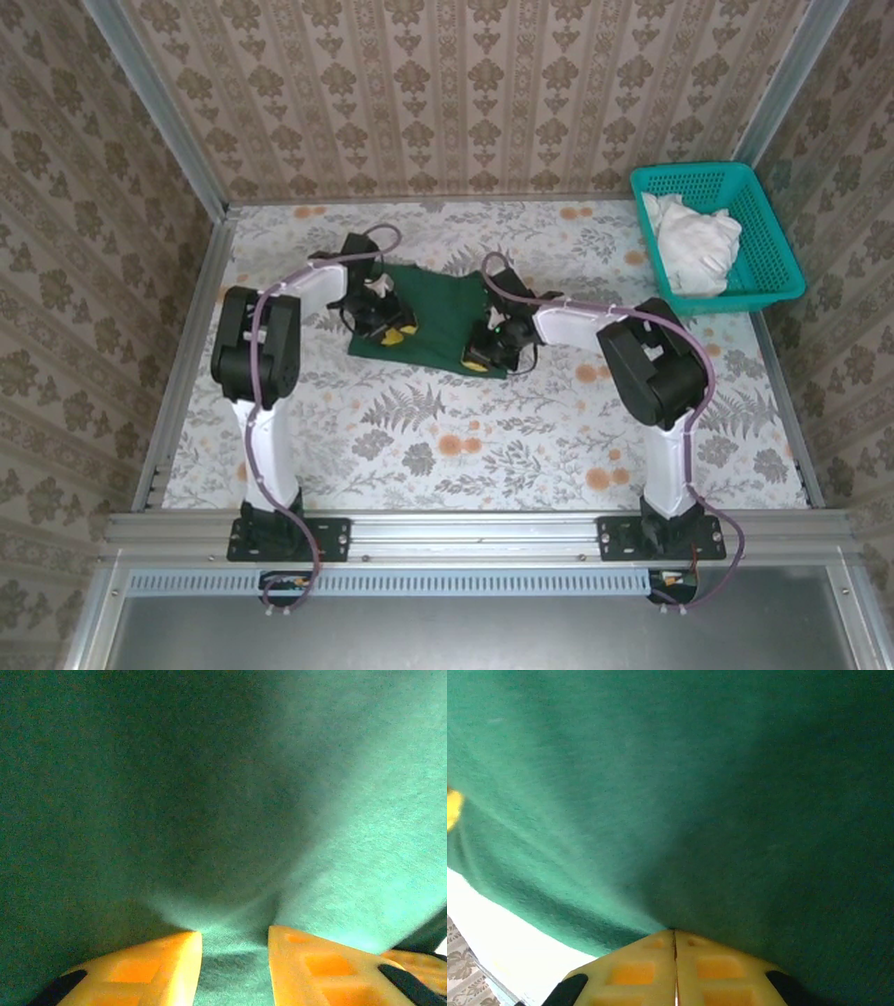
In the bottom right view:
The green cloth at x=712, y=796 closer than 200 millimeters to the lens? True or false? true
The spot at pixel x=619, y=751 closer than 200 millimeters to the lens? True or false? true
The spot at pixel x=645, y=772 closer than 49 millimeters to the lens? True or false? false
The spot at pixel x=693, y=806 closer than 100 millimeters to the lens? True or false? true
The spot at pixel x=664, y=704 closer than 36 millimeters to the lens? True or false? false
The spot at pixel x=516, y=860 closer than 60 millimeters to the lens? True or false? false
